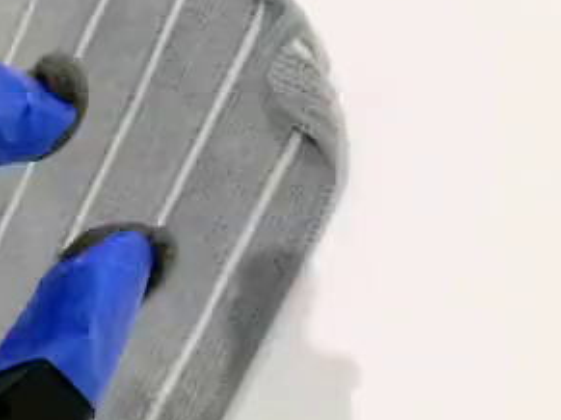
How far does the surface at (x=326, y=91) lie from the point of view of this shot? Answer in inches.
8.3 inches.
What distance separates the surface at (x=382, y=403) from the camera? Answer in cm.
21.1 centimetres.
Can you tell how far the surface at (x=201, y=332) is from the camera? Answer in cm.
22.7 centimetres.
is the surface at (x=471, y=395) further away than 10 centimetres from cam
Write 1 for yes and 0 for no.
1
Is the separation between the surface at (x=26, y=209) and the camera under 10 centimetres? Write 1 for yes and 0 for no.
0
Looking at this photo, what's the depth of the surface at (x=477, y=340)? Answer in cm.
20.3 centimetres.
